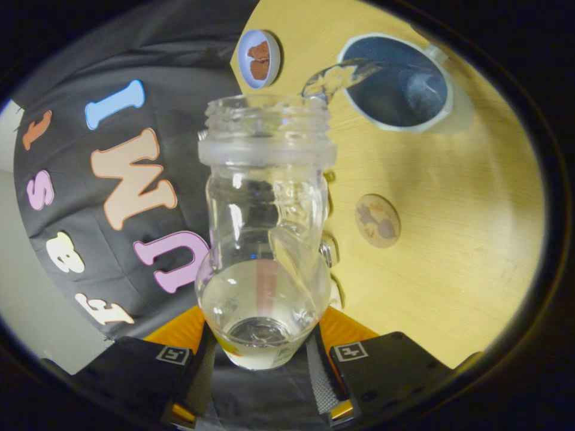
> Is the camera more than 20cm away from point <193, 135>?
yes
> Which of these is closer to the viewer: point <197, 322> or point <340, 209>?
point <197, 322>
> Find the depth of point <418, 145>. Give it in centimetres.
16.3
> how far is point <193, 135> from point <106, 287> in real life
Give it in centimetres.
86.1
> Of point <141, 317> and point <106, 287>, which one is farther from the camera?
point <141, 317>
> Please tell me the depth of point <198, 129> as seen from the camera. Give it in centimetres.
58.8
